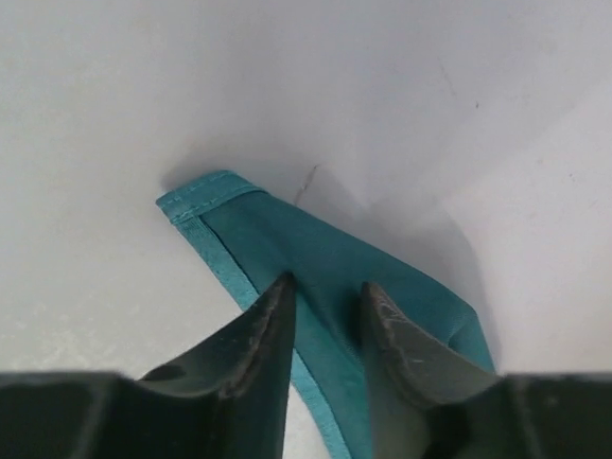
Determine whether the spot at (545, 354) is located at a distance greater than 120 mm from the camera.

Yes.

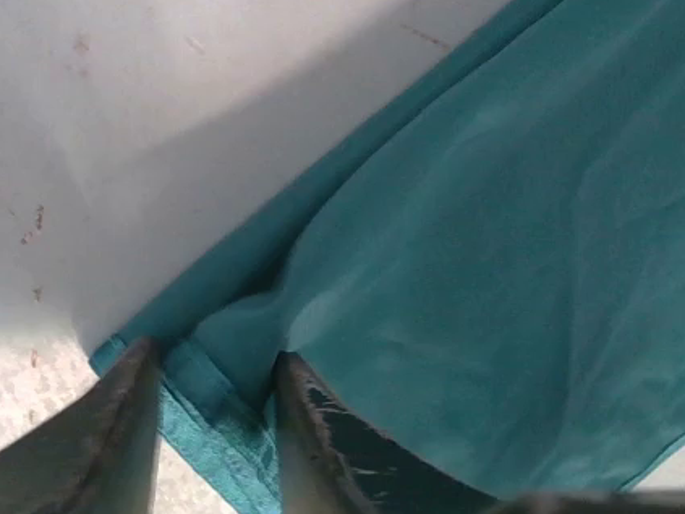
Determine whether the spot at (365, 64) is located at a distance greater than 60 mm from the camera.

Yes.

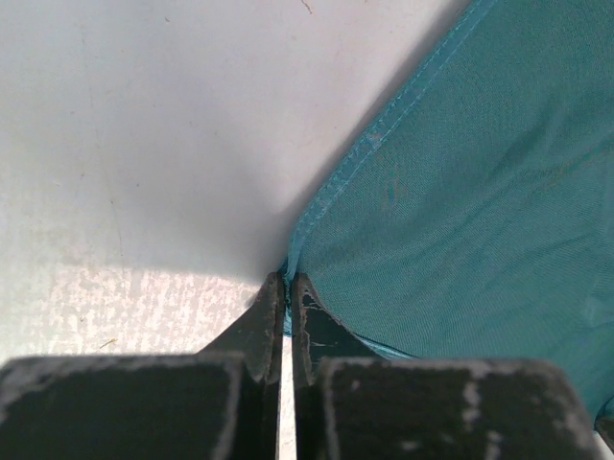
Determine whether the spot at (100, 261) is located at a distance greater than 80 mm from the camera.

Yes.

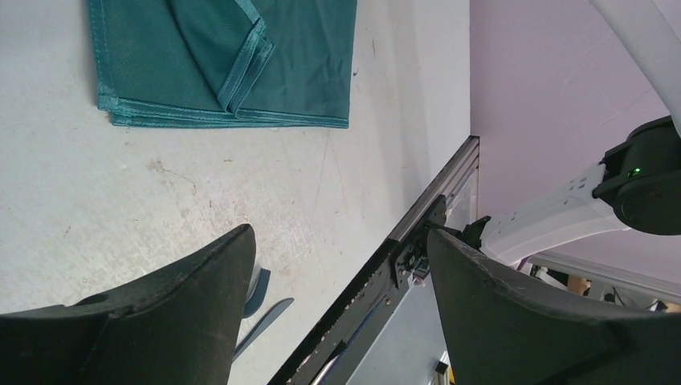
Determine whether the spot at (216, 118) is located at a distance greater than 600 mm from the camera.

No.

